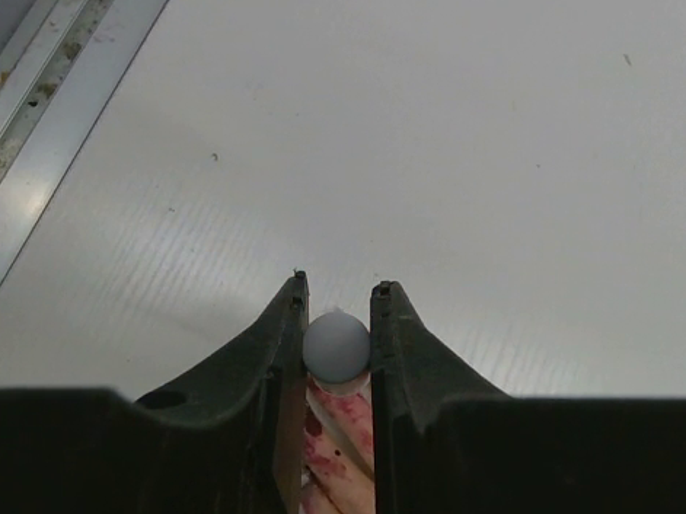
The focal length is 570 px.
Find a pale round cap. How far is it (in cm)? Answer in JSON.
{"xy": [335, 344], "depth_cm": 12.2}
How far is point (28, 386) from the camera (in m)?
0.209
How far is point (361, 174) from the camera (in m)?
0.262
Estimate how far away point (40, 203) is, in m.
0.228
